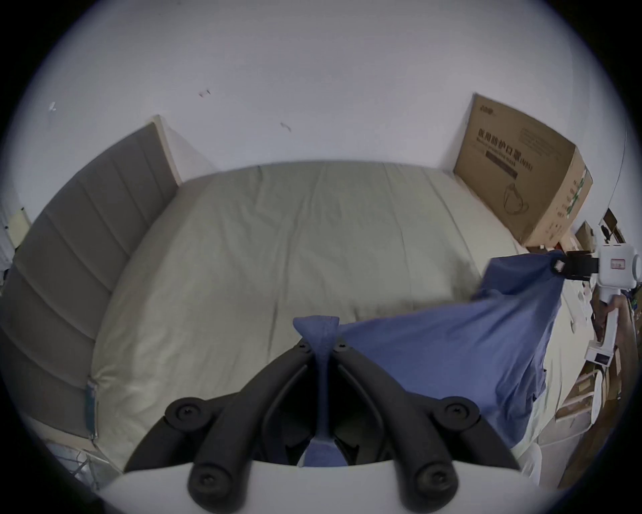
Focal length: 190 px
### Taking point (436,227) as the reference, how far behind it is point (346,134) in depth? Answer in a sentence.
The front-to-back separation from point (436,227) back to point (346,134) is 21.5 centimetres.

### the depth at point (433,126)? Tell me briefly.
The camera depth at point (433,126) is 67.5 centimetres.

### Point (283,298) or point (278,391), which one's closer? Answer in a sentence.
Out of point (278,391) and point (283,298), closest to the camera is point (278,391).

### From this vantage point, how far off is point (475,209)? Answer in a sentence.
The estimated depth of point (475,209) from the camera is 59.9 centimetres.

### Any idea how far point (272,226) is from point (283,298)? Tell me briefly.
The distance from point (272,226) to point (283,298) is 22.1 centimetres.

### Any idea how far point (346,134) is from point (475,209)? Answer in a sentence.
The direct distance between point (346,134) and point (475,209) works out to 63.5 centimetres.

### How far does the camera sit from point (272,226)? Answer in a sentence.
Relative to the camera, point (272,226) sits at a depth of 49.3 centimetres.

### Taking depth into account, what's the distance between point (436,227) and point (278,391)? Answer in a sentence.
The segment joining point (436,227) and point (278,391) has a length of 58.9 centimetres.

